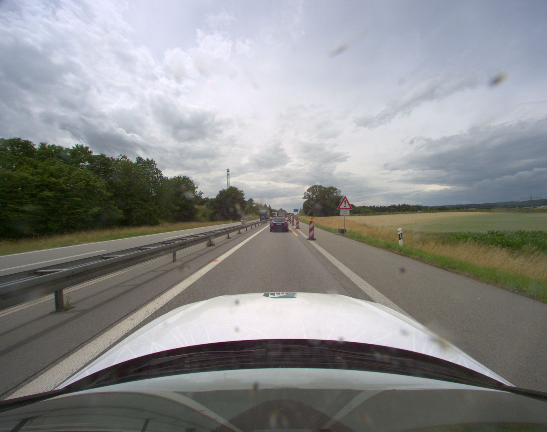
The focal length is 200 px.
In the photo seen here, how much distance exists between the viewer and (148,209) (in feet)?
138

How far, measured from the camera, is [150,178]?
49.2 m

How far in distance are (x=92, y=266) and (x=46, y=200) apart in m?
34.6

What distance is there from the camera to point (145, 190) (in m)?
45.2

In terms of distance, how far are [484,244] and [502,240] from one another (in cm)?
128

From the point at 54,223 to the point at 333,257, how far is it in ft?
123

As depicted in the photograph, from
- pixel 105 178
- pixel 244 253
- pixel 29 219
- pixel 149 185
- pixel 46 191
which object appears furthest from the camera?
pixel 149 185

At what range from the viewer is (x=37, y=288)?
3078mm

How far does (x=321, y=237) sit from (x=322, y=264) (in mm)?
8160

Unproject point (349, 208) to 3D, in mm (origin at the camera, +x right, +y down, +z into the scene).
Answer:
(5477, -452, 15579)

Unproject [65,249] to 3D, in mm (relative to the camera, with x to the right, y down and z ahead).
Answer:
(-12683, 2045, 12279)

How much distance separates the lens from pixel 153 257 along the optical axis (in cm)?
592

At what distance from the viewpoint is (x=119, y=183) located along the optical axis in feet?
128

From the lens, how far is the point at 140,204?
43.4 metres

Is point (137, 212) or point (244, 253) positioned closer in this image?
point (244, 253)

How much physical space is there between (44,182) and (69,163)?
11921mm

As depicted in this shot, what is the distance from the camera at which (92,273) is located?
3.99 metres

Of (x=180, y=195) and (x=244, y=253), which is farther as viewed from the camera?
(x=180, y=195)

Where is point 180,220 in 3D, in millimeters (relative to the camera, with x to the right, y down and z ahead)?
(-30720, 1810, 65218)

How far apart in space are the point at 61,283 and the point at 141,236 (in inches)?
789

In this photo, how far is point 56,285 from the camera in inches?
130

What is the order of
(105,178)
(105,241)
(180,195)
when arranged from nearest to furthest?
(105,241), (105,178), (180,195)

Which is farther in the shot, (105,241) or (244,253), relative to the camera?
(105,241)
